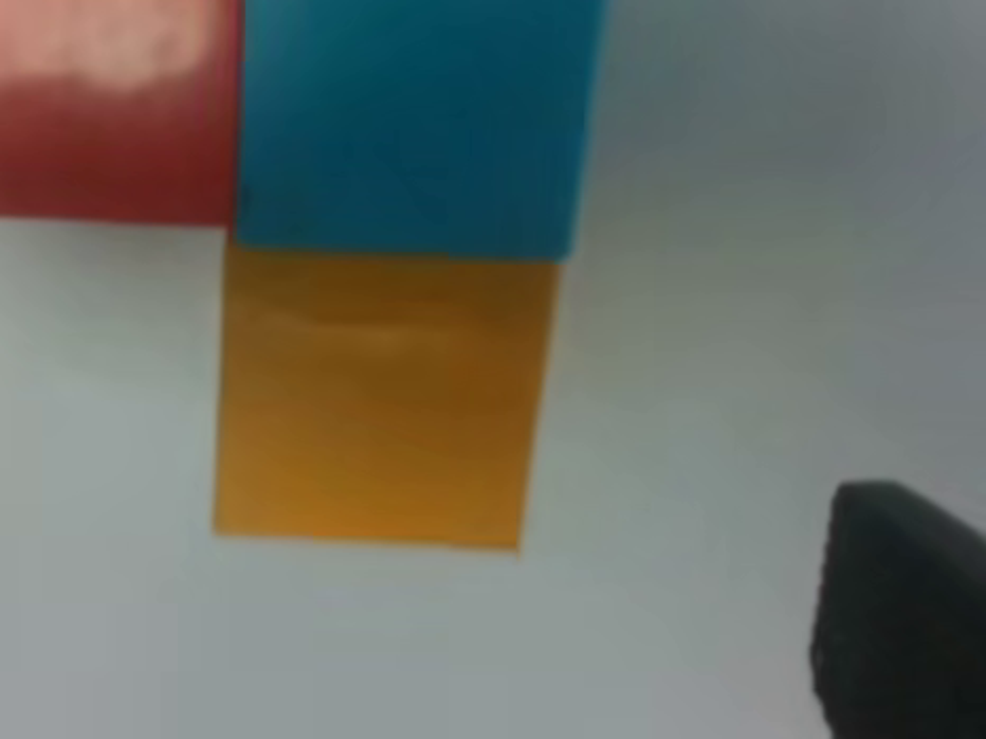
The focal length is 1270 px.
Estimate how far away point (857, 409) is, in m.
0.194
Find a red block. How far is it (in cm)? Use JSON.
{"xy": [62, 30], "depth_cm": 14.0}
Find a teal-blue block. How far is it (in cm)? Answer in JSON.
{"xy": [417, 73], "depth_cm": 13.9}
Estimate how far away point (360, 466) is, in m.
0.159
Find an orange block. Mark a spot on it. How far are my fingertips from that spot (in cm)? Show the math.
Where the fingertips would meet: pixel (358, 566), depth ≈ 12.0 cm
Orange block: pixel (375, 390), depth ≈ 15.6 cm
Ahead = object depth - fingertip depth = 15.6 - 12.0 = 3.6 cm
Right of the fingertips ≈ 0.4 cm
Down from the fingertips ≈ -1.2 cm
Total distance = sqrt(ahead^2 + right^2 + down^2) = sqrt(3.6^2 + 0.4^2 + (-1.2)^2) = 3.8 cm
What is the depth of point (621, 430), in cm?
19.8
